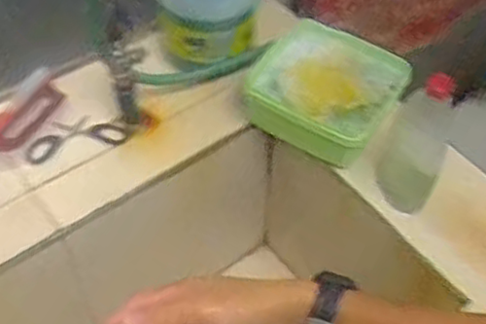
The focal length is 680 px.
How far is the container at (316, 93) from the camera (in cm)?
100.9
